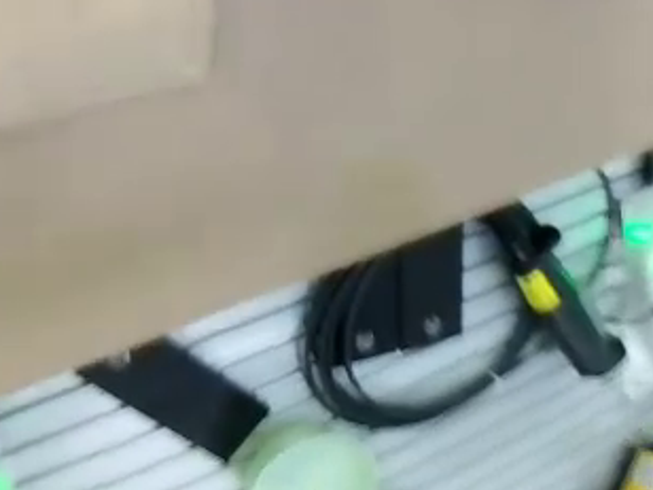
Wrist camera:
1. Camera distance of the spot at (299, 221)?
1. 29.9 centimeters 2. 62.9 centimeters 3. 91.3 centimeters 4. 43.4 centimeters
4.
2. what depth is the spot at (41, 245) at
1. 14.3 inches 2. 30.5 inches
1.
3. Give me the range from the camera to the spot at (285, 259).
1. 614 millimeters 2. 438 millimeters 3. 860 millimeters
2.
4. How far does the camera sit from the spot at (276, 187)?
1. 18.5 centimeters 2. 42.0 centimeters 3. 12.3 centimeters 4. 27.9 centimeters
2.
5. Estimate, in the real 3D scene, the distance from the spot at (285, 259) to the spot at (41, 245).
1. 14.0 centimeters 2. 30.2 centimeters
1.
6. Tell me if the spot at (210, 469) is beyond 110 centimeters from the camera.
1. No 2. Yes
1.
